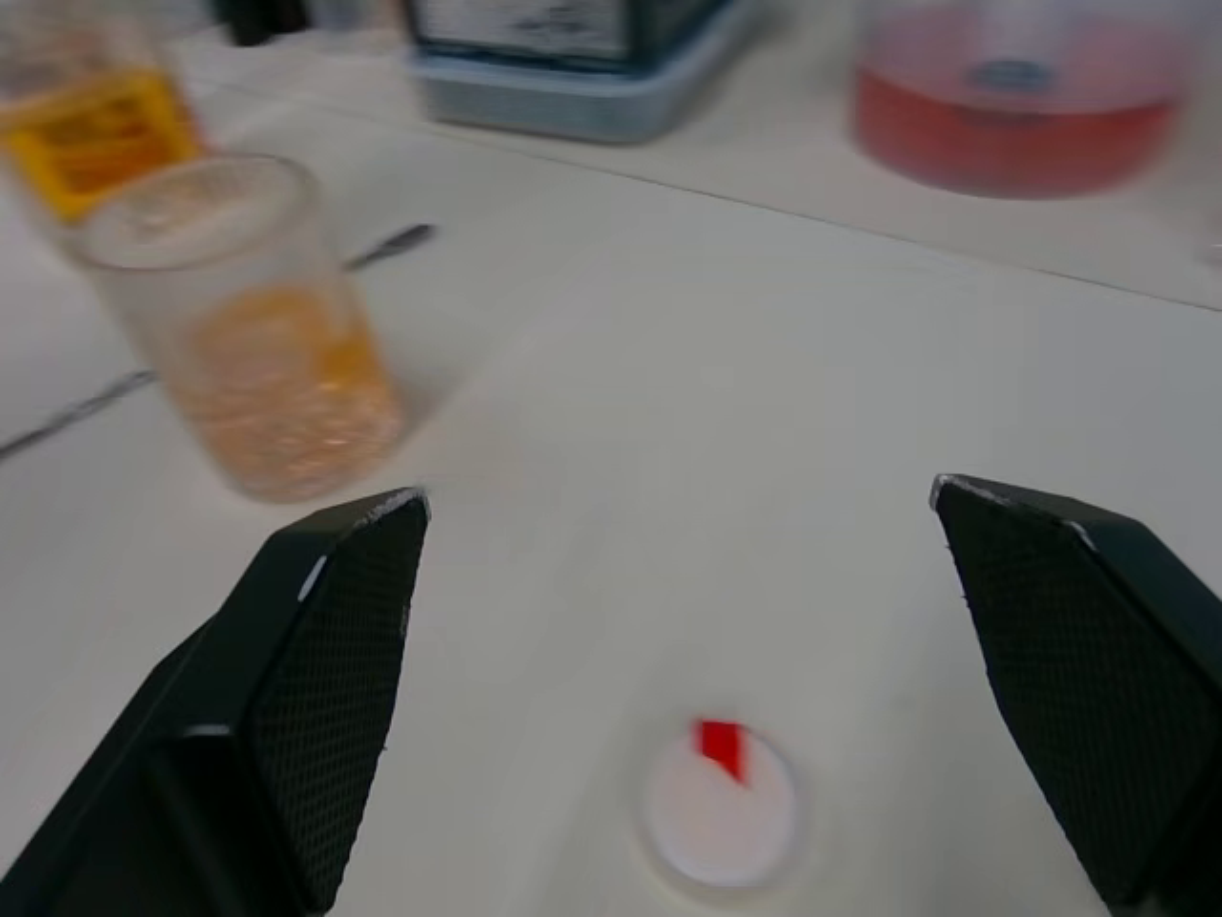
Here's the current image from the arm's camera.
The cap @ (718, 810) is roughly 3.8 cm across.
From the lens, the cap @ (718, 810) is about 17.8 cm away.
